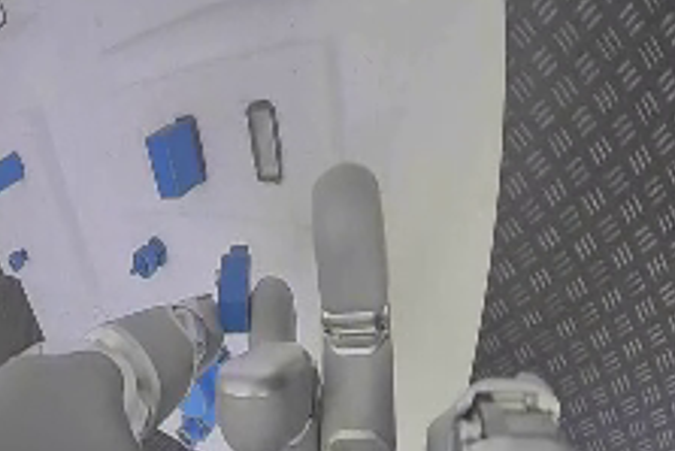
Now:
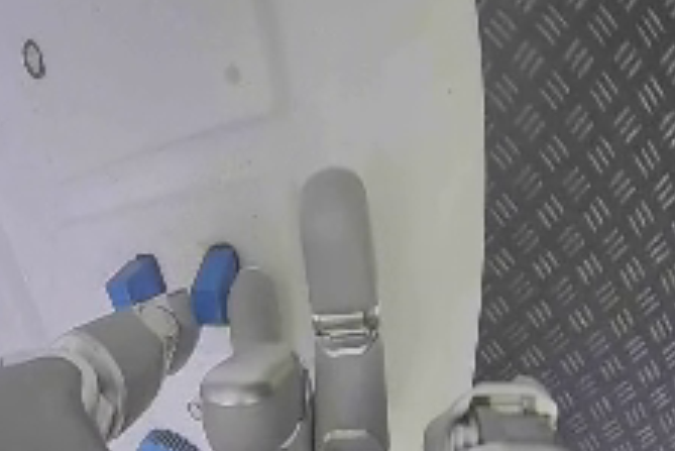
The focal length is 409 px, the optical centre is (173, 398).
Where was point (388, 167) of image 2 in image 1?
[421, 35]
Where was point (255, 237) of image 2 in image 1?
[294, 100]
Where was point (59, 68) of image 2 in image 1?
out of view
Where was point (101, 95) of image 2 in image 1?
out of view
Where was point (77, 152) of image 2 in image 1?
[128, 16]
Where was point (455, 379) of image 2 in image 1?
[477, 253]
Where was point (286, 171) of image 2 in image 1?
[326, 33]
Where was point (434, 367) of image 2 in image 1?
[457, 239]
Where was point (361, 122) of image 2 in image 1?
out of view
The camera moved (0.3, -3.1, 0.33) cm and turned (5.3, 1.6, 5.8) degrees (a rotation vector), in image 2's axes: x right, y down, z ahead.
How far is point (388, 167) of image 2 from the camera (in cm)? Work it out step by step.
Match in image 1: (421, 35)
Lens distortion: too large to triangulate
Estimated depth: about 8.7 cm
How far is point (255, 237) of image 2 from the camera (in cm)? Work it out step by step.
Match in image 1: (294, 100)
Lens distortion: too large to triangulate
Estimated depth: about 12.0 cm
